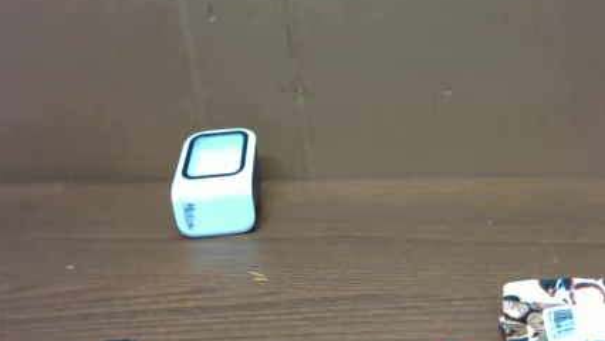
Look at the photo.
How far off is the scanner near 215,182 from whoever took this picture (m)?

0.528 m

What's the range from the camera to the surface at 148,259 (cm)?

51.1 cm

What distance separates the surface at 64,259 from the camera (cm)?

53.6 cm

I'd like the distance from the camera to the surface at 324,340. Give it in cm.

35.7 cm

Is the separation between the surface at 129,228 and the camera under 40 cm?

No

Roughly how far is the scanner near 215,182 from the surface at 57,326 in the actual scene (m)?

0.201 m

